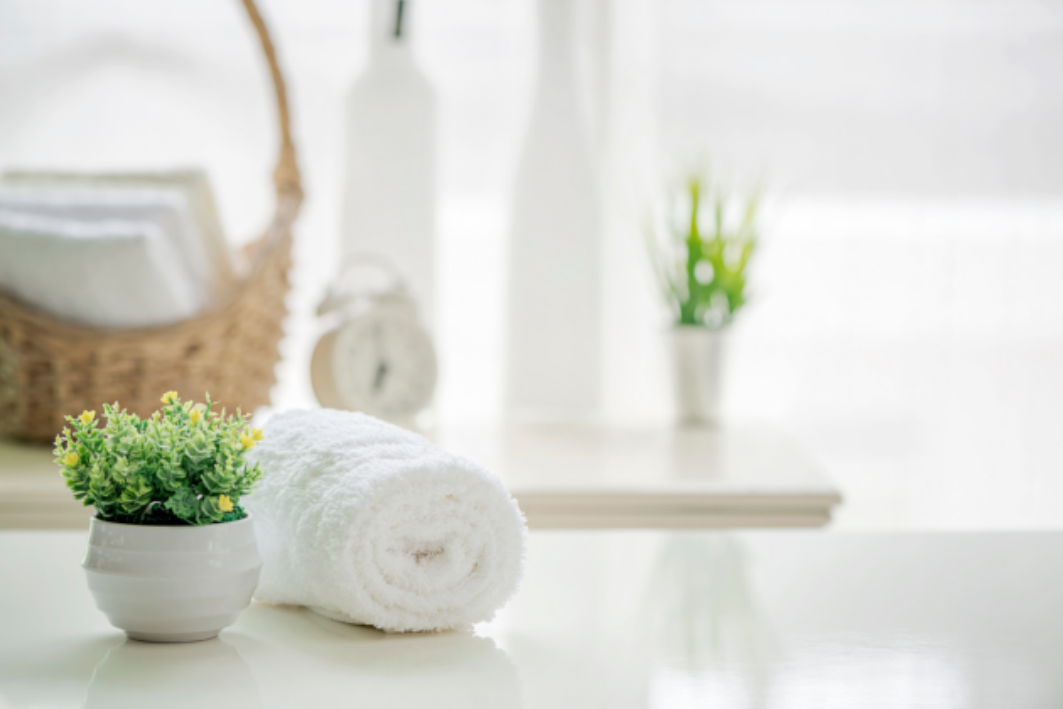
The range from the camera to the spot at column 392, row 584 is 0.937 m.
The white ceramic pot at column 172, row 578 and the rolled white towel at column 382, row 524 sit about 0.113 m from each other.
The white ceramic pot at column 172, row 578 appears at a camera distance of 0.908 m.
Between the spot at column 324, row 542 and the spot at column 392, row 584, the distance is 0.043 m.
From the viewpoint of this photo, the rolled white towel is 0.931 m away.
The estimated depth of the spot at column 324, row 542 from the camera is 0.930 m.
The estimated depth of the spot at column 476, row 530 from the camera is 0.952 m.
